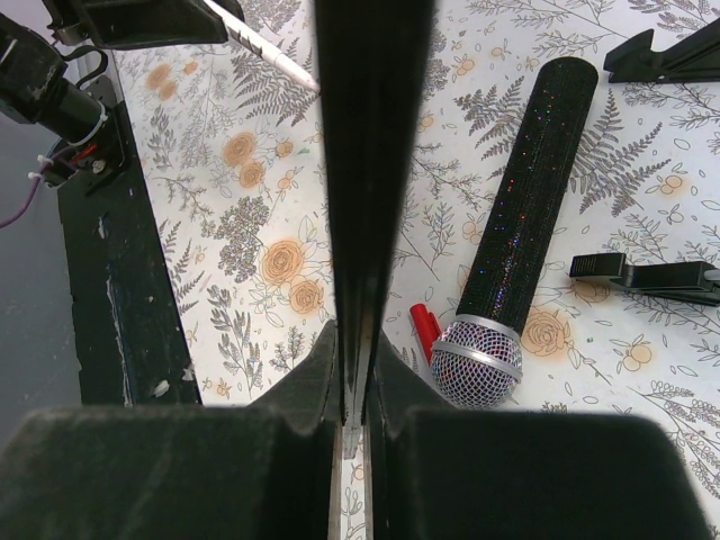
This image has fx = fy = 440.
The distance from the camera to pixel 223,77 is 0.49 m.
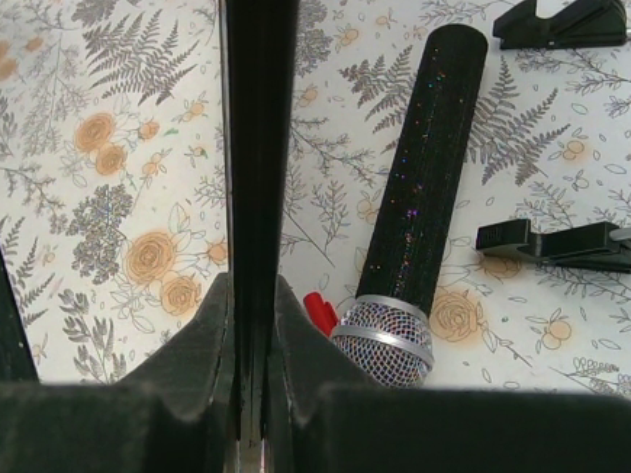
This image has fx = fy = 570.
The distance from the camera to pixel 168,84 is 0.46 m.
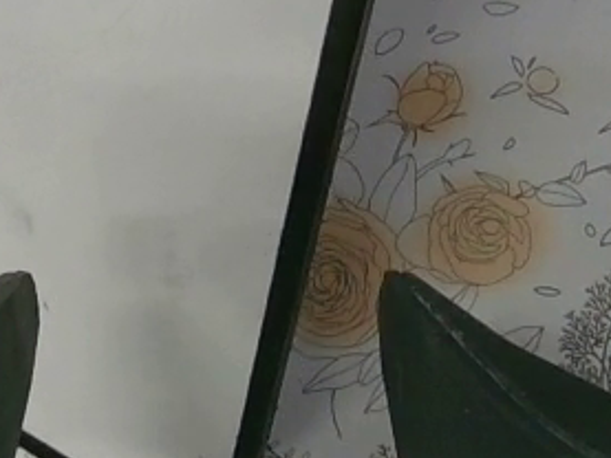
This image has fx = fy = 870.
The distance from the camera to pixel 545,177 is 0.23 m.
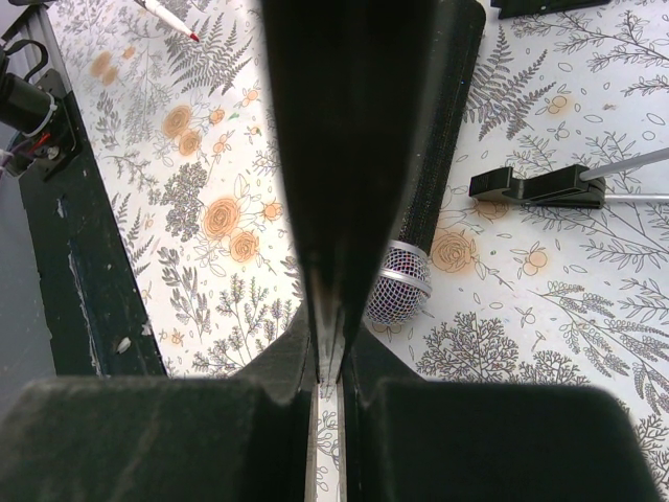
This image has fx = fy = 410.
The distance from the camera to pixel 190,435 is 0.03 m.
